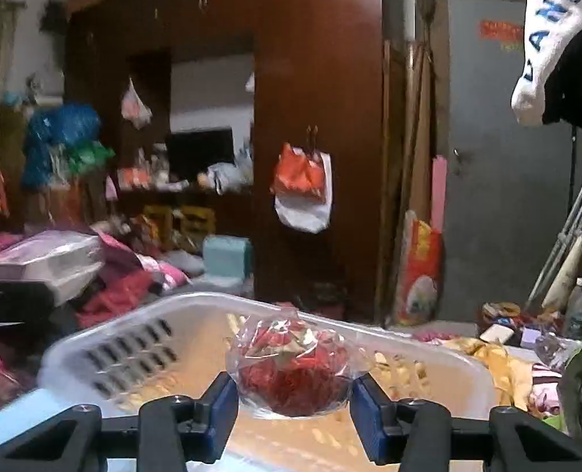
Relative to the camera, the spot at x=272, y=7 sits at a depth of 7.5 ft.
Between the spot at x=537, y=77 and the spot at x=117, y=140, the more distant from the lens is the spot at x=117, y=140.
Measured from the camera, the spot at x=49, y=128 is 9.3 ft away.
